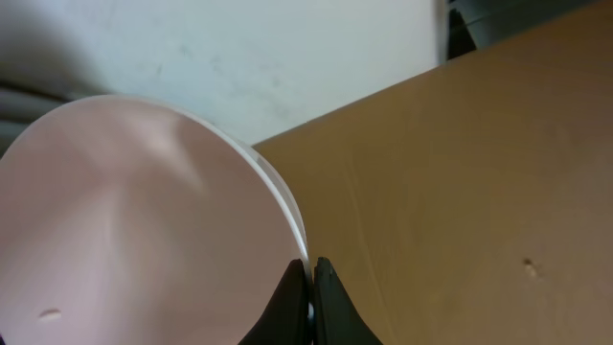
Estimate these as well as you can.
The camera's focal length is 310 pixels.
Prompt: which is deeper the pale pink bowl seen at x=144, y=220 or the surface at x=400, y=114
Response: The surface at x=400, y=114

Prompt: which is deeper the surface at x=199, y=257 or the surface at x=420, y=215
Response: The surface at x=420, y=215

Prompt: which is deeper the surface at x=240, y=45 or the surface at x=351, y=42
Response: The surface at x=351, y=42

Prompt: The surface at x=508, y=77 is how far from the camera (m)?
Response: ~0.431 metres

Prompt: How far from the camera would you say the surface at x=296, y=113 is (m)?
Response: ~0.474 metres

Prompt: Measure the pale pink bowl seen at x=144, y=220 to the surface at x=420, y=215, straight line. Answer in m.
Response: ~0.387 metres

